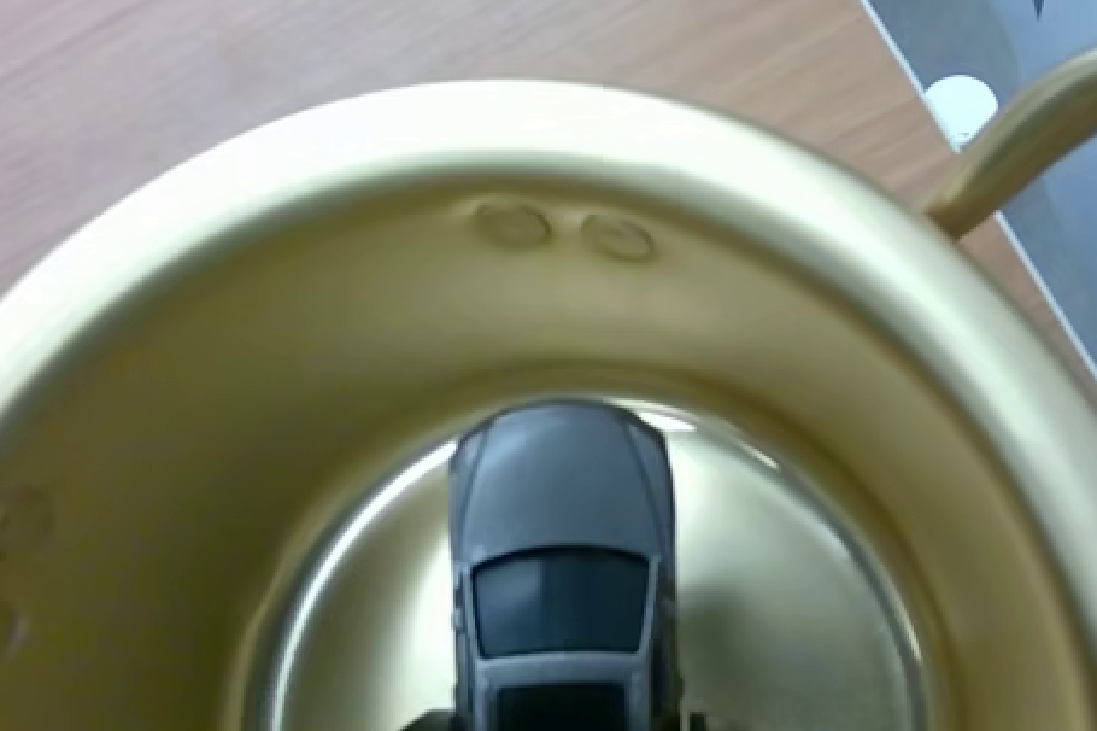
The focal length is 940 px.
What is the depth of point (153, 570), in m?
0.145
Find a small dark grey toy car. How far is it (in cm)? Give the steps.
Location: (562, 671)
Opposite edges: (456, 692), (678, 687)
Size in the image = √((678 - 456)² + (692 - 687)²) = 222 px
True size ≈ 2.5 cm
Depth = focal length · true size / size in the image = 940 · 2.5 / 222 = 10.6 cm
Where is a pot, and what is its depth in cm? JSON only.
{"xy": [174, 486], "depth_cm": 14.0}
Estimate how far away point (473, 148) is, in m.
0.105
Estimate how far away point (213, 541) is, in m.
0.152
